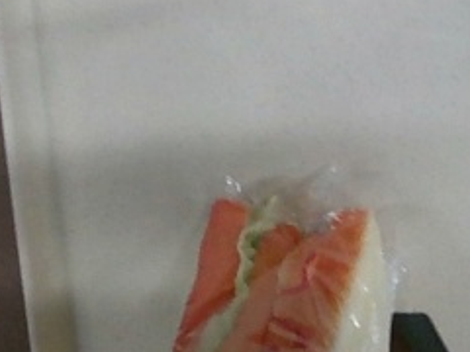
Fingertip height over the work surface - 8.7cm
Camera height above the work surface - 24.4cm
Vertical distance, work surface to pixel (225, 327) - 4.9cm
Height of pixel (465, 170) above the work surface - 0.0cm
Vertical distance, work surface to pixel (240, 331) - 5.3cm
